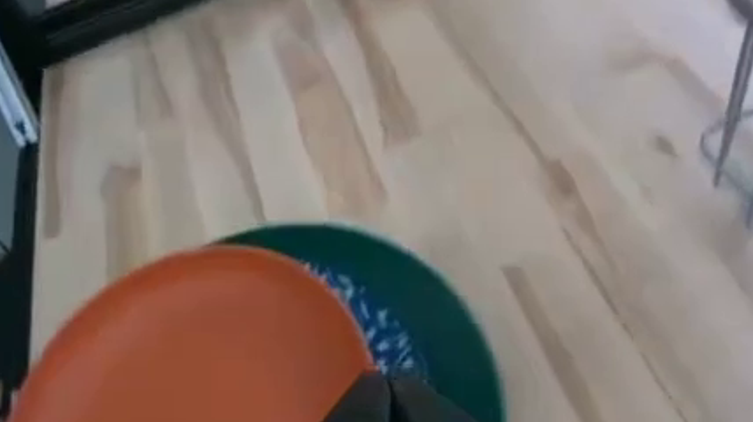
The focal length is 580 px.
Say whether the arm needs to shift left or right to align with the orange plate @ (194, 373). left
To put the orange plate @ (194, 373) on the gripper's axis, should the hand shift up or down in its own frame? It's down.
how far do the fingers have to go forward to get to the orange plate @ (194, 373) Estimated 17.2 cm.
